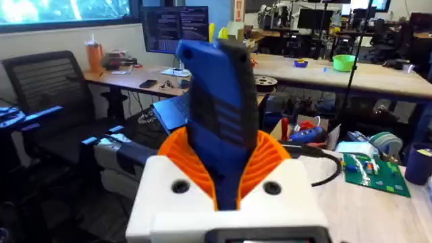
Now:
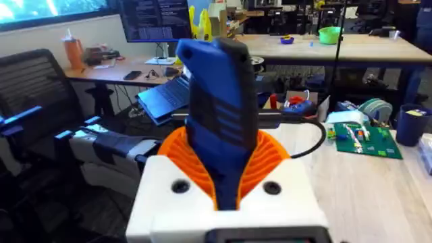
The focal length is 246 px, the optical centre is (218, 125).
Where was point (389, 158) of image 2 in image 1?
[397, 195]
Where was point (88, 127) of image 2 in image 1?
[112, 135]
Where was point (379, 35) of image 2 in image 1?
[393, 67]
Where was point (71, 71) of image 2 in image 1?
[89, 74]
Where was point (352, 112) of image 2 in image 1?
[362, 144]
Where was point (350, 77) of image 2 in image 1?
[361, 106]
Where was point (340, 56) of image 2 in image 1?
[352, 84]
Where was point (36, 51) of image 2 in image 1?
[59, 52]
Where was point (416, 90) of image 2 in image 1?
[426, 126]
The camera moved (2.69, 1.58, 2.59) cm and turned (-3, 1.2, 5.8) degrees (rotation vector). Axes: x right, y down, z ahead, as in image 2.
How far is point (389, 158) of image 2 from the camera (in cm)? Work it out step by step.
In image 1: (397, 195)
Lens distortion: small
Without the rotation = (397, 195) rotated by (3, -1.2, -5.8) degrees = (393, 163)
Disparity in y = 163 − 158 = 5 px, too small to triangulate
Depth by eye ≈ 65.4 cm
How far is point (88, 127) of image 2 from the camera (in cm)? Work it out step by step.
In image 1: (112, 135)
Lens distortion: small
Without the rotation = (112, 135) rotated by (3, -1.2, -5.8) degrees = (107, 133)
Disparity in x = 107 − 88 = 19 px
Pixels from centre = 107 − 218 = -111 px
Depth = (focal length × move right − pixels from centre × move ahead) ÷ disparity = (246 × 2.69 − (-111) × 2.59) ÷ 19 = (661.74 − (-287.49)) ÷ 19 = 949.23 ÷ 19 = 50.0 cm
